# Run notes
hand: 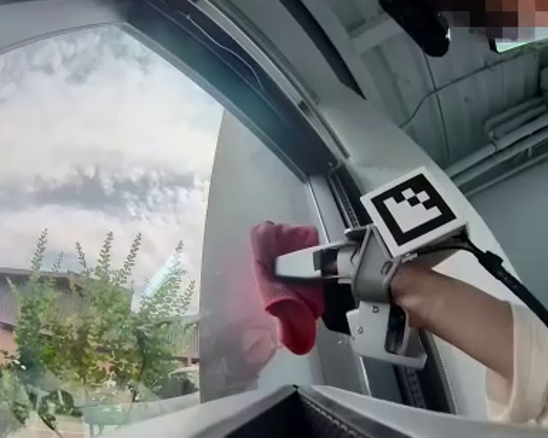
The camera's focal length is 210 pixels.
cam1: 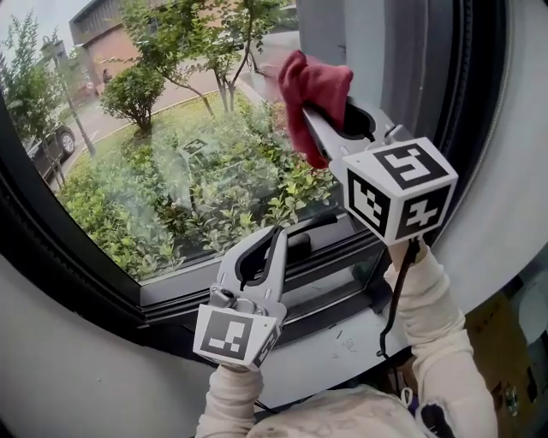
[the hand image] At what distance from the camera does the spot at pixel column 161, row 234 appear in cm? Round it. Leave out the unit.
233
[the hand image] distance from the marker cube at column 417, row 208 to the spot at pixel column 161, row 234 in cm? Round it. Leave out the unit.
259
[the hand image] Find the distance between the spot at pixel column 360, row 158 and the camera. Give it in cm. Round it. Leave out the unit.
70
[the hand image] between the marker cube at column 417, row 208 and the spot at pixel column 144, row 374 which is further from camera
spot at pixel column 144, row 374
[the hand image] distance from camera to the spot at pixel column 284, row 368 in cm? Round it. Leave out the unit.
46
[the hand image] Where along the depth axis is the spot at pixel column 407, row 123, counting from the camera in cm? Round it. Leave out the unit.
156
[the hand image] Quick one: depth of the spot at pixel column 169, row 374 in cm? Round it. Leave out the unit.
160
